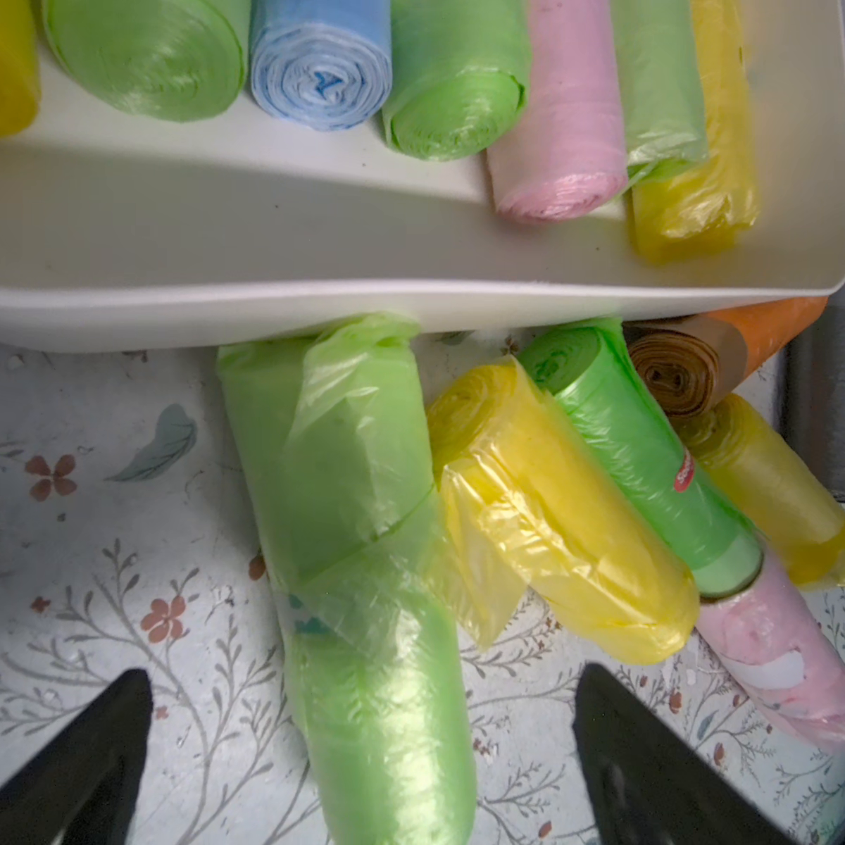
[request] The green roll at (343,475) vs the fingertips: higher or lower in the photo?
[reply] Higher.
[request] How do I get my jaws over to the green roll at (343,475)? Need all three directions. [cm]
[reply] Left: 0.4 centimetres / up: 2.0 centimetres / forward: 4.3 centimetres.
